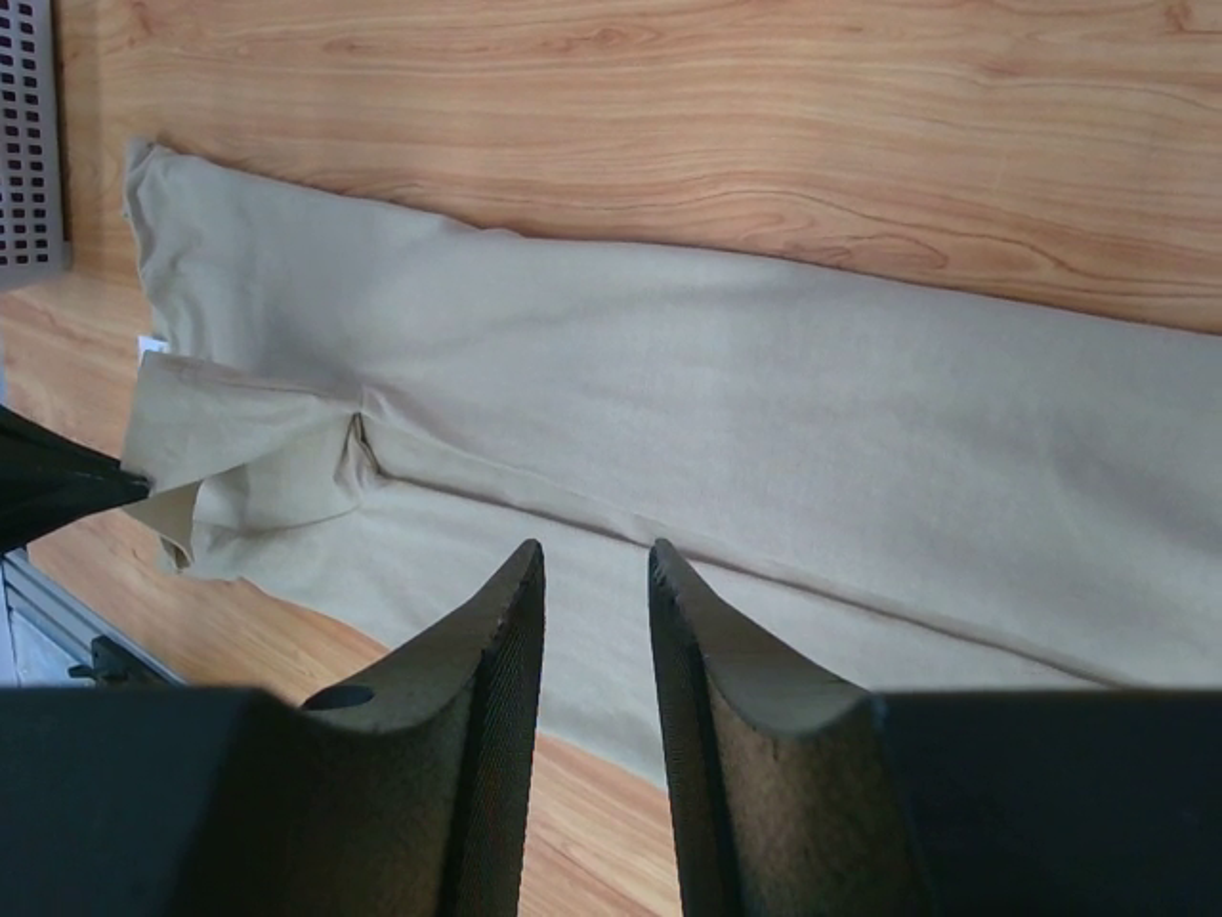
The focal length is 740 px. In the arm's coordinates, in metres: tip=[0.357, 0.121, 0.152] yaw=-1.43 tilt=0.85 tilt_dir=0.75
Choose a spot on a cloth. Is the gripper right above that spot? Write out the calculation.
Cloth: pixel (948, 488)
Going straight down, the gripper lands at: (810, 450)
Error right in the image ≈ 0.045 m
Error up in the image ≈ -0.007 m
Image right, in the arm's axes = (cos(yaw), sin(yaw)) = (cos(-1.43), sin(-1.43)) = (0.140, -0.990)
Image up, in the arm's axes = (-sin(yaw), cos(yaw)) = (0.990, 0.140)
Move = error right × image right + error up × image up = 0.045 × (0.140, -0.990) + (-0.007) × (0.990, 0.140) = (-0.001, -0.046) m
Target = tip + move = (0.357, 0.121) + (-0.001, -0.046) = (0.356, 0.075) m
Length of the move = √((-0.001)² + (-0.046)²) = 0.046 m
Lined up (within 0.02 m)? 0.046 ≥ 0.02, so no
